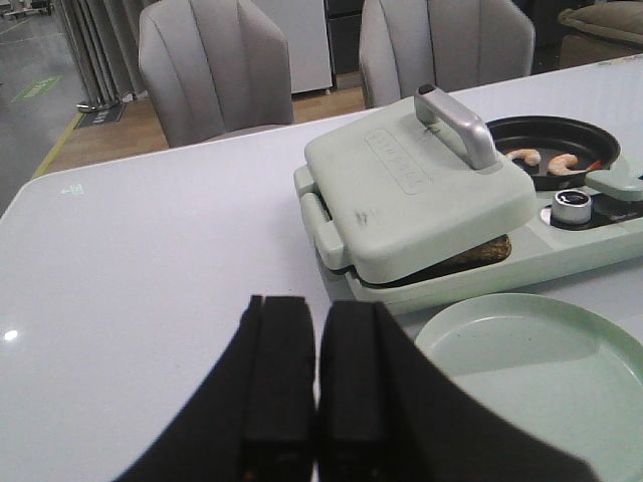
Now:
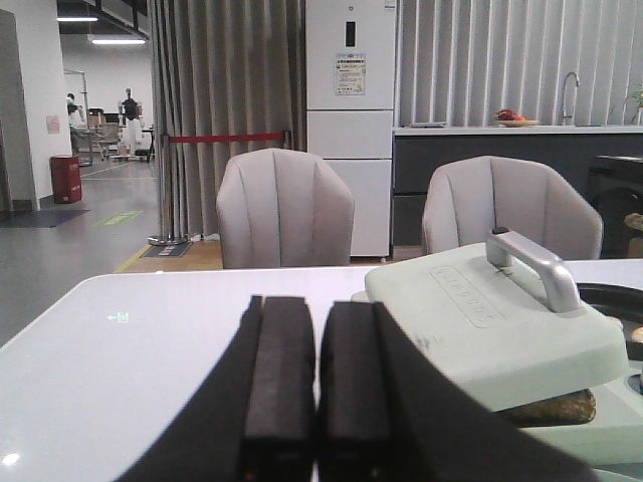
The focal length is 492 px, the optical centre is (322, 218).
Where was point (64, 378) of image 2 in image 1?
[38, 291]
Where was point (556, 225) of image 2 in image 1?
[490, 39]
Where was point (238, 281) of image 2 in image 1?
[182, 160]
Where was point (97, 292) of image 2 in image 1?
[42, 196]
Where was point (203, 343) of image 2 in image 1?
[162, 234]
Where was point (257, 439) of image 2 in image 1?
on the gripper
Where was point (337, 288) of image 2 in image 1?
[281, 152]
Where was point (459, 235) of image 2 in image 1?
[397, 64]
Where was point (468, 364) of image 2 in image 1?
[401, 232]
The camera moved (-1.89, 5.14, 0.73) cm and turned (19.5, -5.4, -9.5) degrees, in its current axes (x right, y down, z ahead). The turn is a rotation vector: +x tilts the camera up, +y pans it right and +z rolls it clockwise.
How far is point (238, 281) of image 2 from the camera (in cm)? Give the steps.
Same point in image 1: (182, 160)
Lens distortion: small
Corrected for the turn = (182, 160) rotated by (-19.5, 5.4, 9.5) degrees = (227, 310)
Shift in y = 310 - 281 = 29 px
Pixels from centre = 310 - 218 = 92 px
Depth = (focal length * move down - pixels from centre * move ahead) / shift = (492 * 5.14 - 92 * 0.73) / 29 = (2528.88 - 67.16) / 29 = 2461.72 / 29 = 84.9 cm
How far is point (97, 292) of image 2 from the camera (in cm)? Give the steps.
Same point in image 1: (42, 196)
Lens distortion: small
Corrected for the turn = (42, 196) rotated by (-19.5, 5.4, 9.5) degrees = (87, 322)
Shift in y = 322 - 292 = 30 px
Pixels from centre = 322 - 218 = 104 px
Depth = (focal length * move down - pixels from centre * move ahead) / shift = (492 * 5.14 - 104 * 0.73) / 30 = (2528.88 - 75.92) / 30 = 2452.96 / 30 = 81.8 cm
